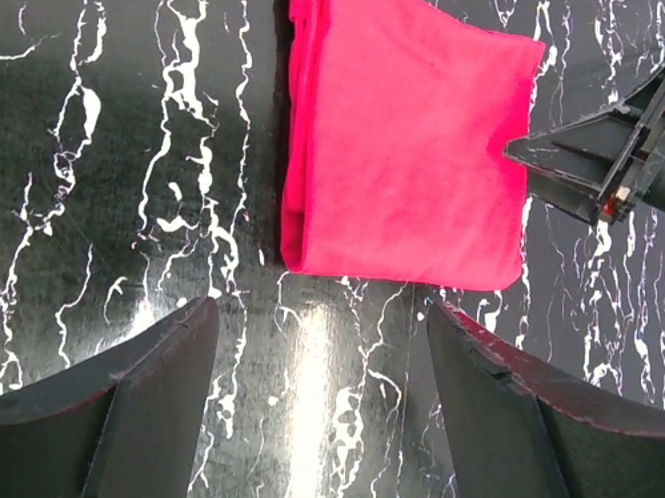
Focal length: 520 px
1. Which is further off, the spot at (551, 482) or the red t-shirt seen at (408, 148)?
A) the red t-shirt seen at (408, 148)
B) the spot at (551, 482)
A
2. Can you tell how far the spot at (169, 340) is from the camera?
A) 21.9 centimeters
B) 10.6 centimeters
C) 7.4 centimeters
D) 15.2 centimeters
B
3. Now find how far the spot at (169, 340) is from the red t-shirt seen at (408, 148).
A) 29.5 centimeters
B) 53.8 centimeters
A
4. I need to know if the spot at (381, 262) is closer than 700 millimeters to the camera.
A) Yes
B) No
A
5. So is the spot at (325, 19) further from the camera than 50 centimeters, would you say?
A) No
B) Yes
A
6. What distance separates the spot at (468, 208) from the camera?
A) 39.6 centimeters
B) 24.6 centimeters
A
